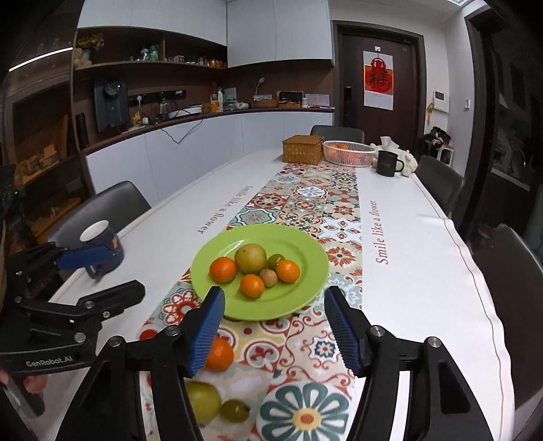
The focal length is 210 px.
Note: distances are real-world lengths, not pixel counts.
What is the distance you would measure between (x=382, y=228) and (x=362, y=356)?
1.402 feet

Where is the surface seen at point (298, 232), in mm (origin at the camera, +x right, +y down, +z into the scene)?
(44, -2, 390)

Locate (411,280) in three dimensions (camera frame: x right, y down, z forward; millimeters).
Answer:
(234, 80, 298)

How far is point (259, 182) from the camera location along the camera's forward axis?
2.238 feet

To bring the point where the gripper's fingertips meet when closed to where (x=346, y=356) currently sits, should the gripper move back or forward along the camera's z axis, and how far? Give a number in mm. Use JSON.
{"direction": "back", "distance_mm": 51}

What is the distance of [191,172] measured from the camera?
4.470 feet

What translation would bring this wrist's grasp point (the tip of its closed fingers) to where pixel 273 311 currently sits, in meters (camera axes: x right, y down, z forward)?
(-0.002, 0.062, 0.122)

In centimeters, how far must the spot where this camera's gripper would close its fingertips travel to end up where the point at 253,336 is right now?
14.7

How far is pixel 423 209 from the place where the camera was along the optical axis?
1.678ft

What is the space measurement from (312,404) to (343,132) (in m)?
1.39

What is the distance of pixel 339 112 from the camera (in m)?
1.84

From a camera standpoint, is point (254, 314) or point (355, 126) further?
point (355, 126)

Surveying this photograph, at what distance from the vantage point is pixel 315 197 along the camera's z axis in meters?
0.57

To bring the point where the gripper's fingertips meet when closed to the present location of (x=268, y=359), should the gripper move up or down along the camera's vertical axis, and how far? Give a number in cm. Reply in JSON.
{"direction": "down", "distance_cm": 11.0}

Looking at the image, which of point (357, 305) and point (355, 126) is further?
point (355, 126)

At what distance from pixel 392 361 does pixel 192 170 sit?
1.53 metres

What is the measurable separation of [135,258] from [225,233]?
211 millimetres

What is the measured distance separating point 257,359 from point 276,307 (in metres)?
0.07

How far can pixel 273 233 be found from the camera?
40.0cm

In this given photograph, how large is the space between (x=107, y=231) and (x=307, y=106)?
2.04m

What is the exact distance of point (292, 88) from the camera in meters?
1.77

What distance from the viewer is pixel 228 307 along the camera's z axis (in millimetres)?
258

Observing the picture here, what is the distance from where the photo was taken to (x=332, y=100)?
1722 millimetres

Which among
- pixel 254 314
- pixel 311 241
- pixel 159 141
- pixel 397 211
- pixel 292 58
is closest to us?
pixel 254 314

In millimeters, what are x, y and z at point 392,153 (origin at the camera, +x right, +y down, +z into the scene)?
(486, -330, 721)

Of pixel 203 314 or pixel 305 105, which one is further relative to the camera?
pixel 305 105

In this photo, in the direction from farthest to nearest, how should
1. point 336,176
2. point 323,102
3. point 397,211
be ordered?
1. point 323,102
2. point 336,176
3. point 397,211
